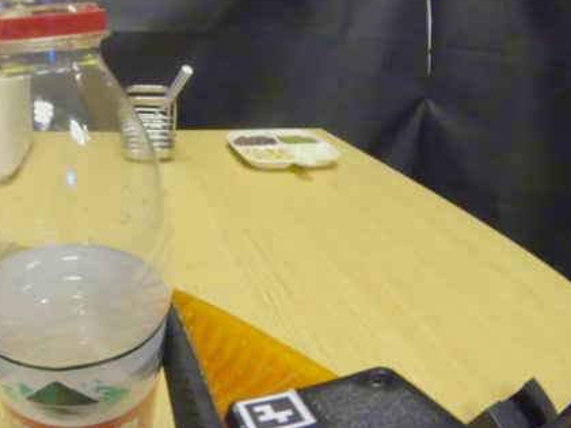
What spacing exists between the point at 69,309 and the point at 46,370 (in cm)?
2.3

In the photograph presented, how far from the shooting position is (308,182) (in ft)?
2.045

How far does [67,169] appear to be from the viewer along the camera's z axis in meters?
0.087

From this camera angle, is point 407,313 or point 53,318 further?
point 407,313

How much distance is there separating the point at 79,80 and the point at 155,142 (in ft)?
1.858

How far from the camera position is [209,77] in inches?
33.42

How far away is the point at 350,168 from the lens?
69.7 centimetres

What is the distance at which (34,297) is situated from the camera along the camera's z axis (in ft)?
0.299

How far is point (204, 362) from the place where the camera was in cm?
11.4

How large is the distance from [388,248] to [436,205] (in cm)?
16.4

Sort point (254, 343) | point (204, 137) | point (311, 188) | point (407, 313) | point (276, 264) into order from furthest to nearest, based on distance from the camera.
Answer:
point (204, 137), point (311, 188), point (276, 264), point (407, 313), point (254, 343)

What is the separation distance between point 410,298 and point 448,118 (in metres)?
0.786

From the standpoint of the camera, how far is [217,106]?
34.80 inches

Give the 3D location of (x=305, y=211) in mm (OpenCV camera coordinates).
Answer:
(24, -2, 534)

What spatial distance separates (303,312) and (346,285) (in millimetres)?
61

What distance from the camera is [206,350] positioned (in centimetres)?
12.0

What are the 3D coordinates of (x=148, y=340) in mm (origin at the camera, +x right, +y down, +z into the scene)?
(-34, 41, 116)

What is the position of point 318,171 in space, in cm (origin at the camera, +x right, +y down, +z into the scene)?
(4.9, -6.9, 66.6)

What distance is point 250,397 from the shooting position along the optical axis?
0.330 feet

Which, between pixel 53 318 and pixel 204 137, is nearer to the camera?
pixel 53 318

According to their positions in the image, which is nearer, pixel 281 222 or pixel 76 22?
pixel 76 22

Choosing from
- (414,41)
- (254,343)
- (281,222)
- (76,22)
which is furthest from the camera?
(414,41)

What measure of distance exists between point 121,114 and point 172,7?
2.620ft
